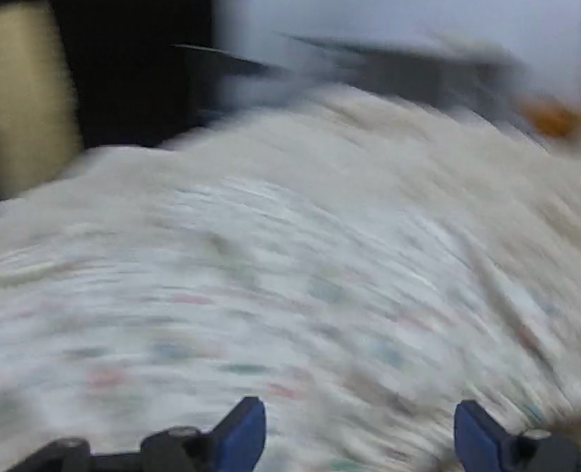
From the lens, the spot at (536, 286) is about 0.4 metres away.
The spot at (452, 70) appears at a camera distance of 2.1 metres.
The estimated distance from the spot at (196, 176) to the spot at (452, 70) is 1.5 metres.
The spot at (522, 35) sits 2.1 metres from the camera.
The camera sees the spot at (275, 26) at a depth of 2.7 metres.
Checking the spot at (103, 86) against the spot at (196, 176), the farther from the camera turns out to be the spot at (103, 86).
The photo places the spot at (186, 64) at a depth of 2.4 metres.
